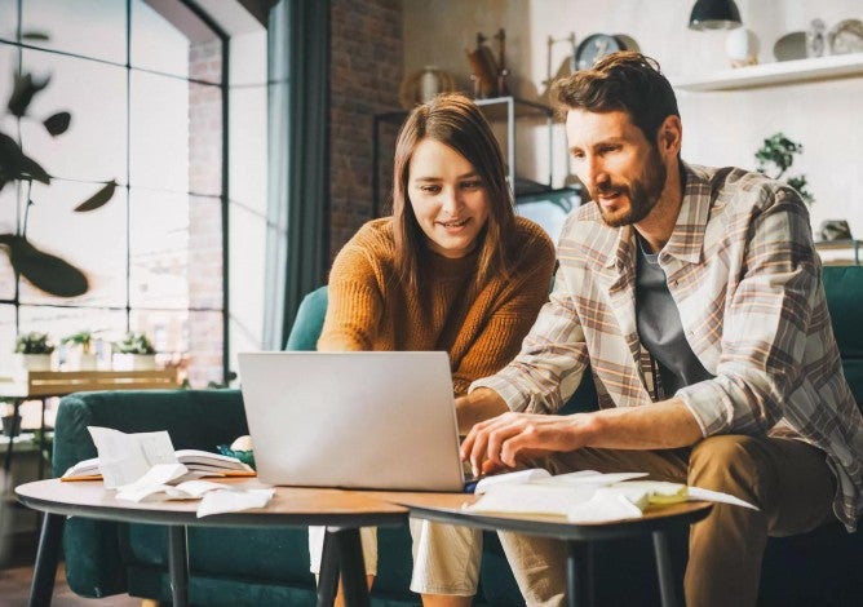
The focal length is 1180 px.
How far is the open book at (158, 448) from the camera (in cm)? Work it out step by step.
Edges: (77, 462), (255, 475)
Real span ≈ 25.6 cm
Span in the image = √((255 - 77)² + (475 - 462)²) = 178 px
Depth = focal length × real span / span in the image = 1180 × 25.6 / 178 = 169.7 cm
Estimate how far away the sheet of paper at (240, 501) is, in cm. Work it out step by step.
Edges: (198, 505), (274, 496)
Real span ≈ 8.6 cm
Span in the image = √((274 - 198)² + (505 - 496)²) = 77 px
Depth = focal length × real span / span in the image = 1180 × 8.6 / 77 = 131.8 cm
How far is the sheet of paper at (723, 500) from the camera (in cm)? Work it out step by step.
Edges: (687, 495), (757, 506)
Real span ≈ 7.7 cm
Span in the image = √((757 - 687)² + (506 - 495)²) = 71 px
Depth = focal length × real span / span in the image = 1180 × 7.7 / 71 = 128.0 cm
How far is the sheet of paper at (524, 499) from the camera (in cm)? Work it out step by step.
Edges: (467, 511), (596, 487)
Real span ≈ 13.9 cm
Span in the image = √((596 - 467)² + (511 - 487)²) = 131 px
Depth = focal length × real span / span in the image = 1180 × 13.9 / 131 = 125.2 cm
